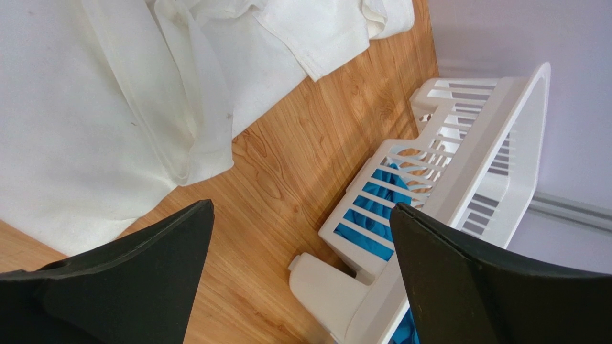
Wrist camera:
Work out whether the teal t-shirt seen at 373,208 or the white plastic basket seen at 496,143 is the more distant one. the teal t-shirt
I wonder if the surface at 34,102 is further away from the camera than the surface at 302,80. no
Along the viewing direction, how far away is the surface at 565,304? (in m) 0.051m
